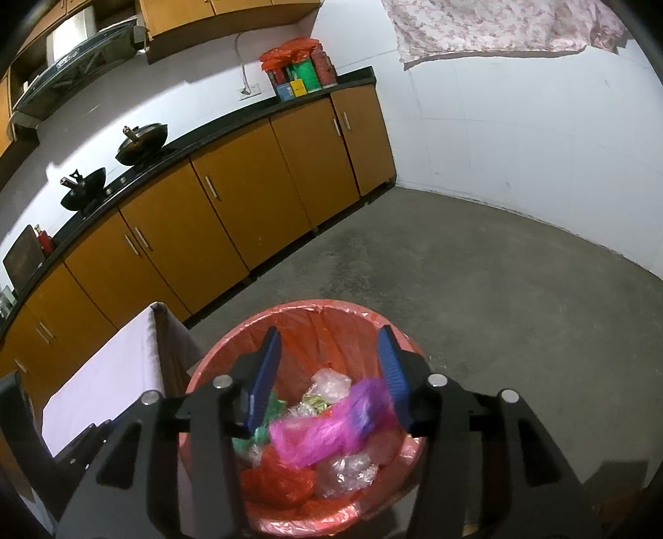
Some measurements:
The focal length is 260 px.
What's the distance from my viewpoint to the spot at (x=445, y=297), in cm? 84 cm
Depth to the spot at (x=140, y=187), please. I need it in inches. 31 in
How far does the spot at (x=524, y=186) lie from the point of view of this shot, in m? 0.92 m
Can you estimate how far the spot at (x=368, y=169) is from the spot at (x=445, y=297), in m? 0.94 m
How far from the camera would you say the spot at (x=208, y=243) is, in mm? 1061 mm
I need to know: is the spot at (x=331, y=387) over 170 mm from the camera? yes
